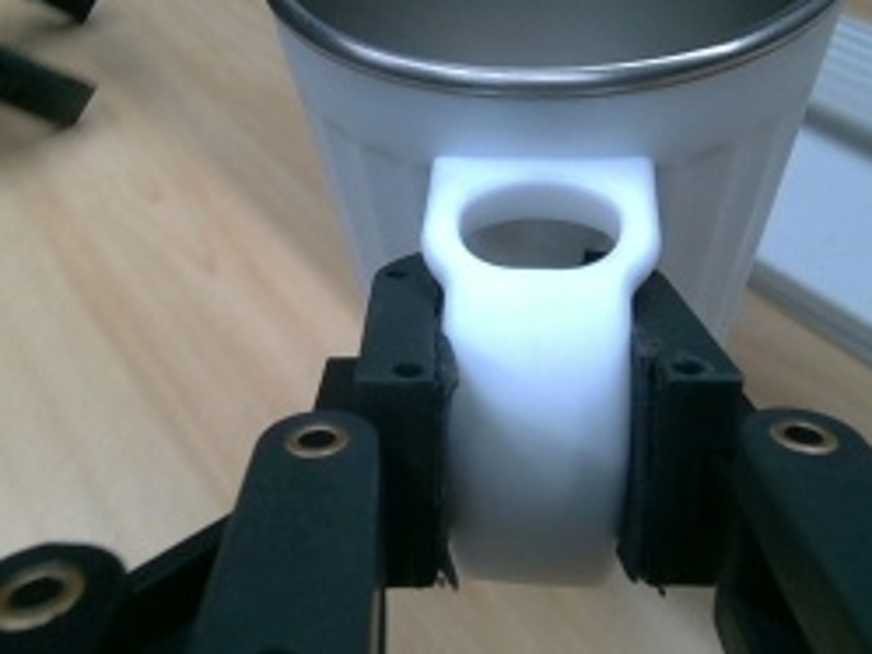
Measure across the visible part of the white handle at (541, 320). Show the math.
True span ≈ 4.8 cm
Opposite edges: (541, 162), (541, 582)
Span in the image = 582 − 162 = 420 px
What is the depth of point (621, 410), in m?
0.075
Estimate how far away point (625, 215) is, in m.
0.087
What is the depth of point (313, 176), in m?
0.305
